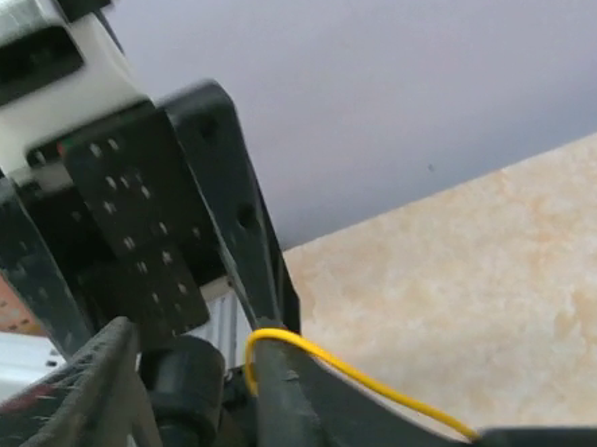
Depth of the spot at pixel (351, 202) from the viewer, in millimeters? Roughly is fine. Answer in JSON.
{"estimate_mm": 734}

How far away from the viewer does the spot at pixel (286, 345) sit, in millimeters? Roughly is fine. Answer in JSON.
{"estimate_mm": 118}

Straight-line distance, the spot at pixel (245, 395) to the spot at pixel (31, 42), in millimeters? Roughly is fine. Answer in JSON.
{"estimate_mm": 460}

